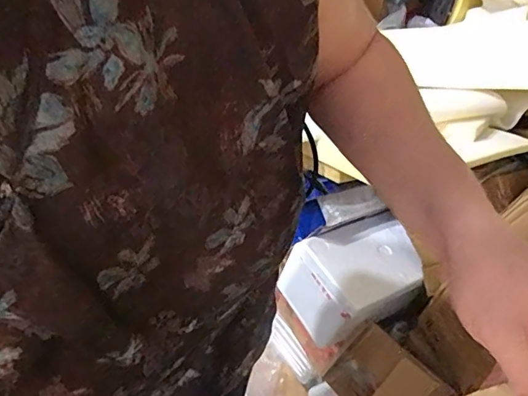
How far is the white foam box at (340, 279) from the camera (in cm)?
103.3
